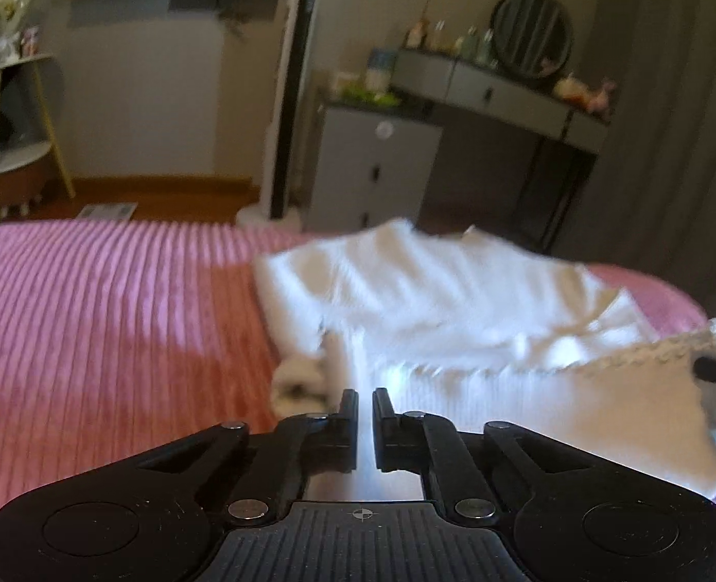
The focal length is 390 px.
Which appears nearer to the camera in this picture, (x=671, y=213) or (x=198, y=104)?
(x=671, y=213)

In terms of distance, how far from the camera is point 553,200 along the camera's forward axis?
1.677m

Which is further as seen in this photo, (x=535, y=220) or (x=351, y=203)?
(x=535, y=220)

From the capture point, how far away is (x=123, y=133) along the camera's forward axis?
1.382 meters

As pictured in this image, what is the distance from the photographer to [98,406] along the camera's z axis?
194 mm

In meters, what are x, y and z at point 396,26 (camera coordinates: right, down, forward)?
(0.148, -1.064, 1.294)

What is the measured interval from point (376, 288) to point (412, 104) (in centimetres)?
120.3

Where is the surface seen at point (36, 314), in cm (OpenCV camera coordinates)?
(-26.0, 1.6, 23.5)

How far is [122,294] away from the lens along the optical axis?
0.910 ft

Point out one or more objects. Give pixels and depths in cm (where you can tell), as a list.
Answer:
- white knit garment (489, 319)
- pink ribbed bedspread (92, 335): 23.7 cm

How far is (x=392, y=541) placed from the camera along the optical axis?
0.174 ft

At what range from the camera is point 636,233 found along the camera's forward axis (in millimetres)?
1196

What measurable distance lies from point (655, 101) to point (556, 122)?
44.9cm

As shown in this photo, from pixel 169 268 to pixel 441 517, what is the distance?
326 millimetres

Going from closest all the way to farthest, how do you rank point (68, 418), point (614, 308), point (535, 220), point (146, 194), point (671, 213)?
1. point (68, 418)
2. point (614, 308)
3. point (671, 213)
4. point (146, 194)
5. point (535, 220)

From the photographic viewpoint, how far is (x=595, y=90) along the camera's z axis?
4.520 ft

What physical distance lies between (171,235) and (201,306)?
0.411 ft

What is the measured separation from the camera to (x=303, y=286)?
315mm
